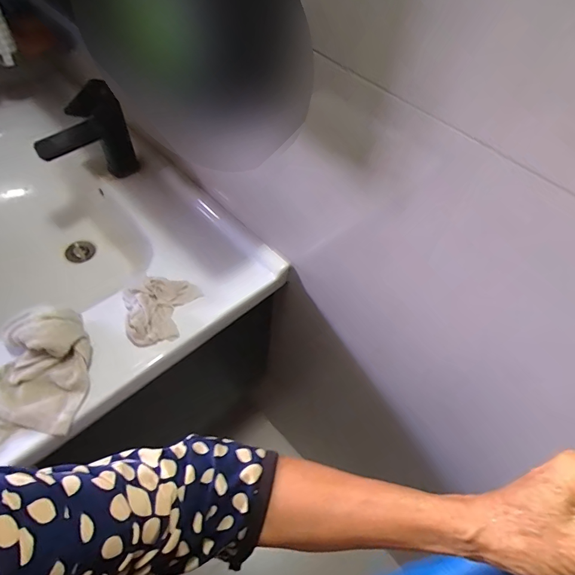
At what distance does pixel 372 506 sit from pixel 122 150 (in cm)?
77.1

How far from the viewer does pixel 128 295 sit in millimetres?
611

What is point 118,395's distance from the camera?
1.821 feet

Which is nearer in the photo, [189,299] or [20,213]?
[189,299]

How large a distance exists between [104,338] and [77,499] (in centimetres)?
39.1

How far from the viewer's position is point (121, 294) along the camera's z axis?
0.62 meters

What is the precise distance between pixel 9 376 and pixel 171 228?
0.45 meters

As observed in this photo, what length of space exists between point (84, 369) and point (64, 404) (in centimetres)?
5.0

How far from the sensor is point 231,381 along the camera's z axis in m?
0.99

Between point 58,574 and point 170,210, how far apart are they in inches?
28.92

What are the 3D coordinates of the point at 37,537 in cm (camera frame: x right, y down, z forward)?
(-12.9, 12.9, 21.0)

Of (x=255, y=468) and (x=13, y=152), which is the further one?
(x=13, y=152)

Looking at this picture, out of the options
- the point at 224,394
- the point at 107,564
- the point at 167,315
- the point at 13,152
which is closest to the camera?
the point at 107,564

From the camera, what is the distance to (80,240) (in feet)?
2.94

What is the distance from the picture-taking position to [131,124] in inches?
30.62

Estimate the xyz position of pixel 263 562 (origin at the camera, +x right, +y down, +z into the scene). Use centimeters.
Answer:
(-6.4, 72.9, 107.2)

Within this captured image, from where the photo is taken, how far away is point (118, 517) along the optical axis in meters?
0.24

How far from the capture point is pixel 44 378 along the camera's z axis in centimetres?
53.4

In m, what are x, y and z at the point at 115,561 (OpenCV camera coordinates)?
(-0.100, 0.160, 0.237)

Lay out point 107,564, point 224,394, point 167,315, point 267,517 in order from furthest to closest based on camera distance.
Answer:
1. point 224,394
2. point 167,315
3. point 267,517
4. point 107,564

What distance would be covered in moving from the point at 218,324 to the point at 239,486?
363 millimetres

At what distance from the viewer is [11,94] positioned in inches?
36.13

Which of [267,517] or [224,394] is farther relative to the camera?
[224,394]
